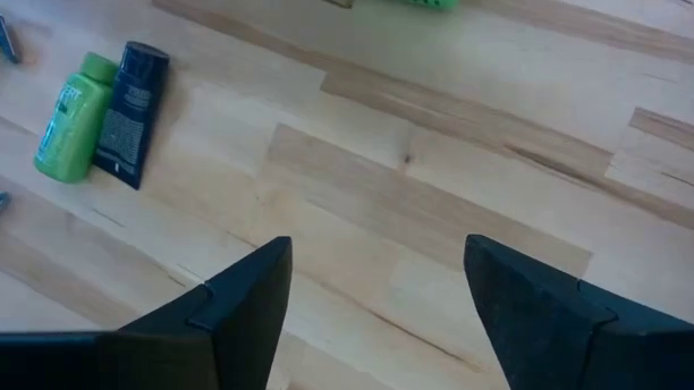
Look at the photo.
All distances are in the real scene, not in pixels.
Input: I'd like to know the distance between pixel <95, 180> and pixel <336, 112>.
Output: 8.1 inches
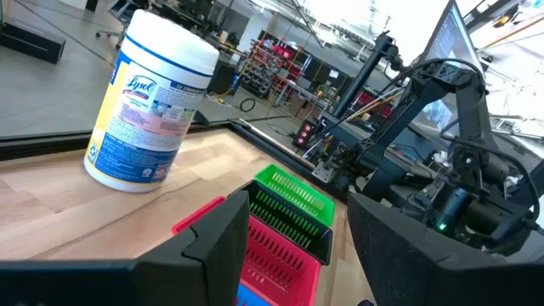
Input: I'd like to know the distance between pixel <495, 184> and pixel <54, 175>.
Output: 23.7 inches
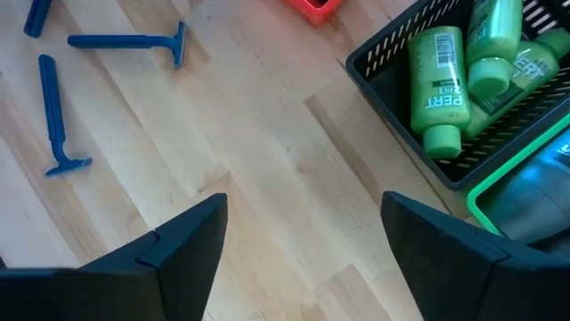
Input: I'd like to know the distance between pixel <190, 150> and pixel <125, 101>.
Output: 3.1 inches
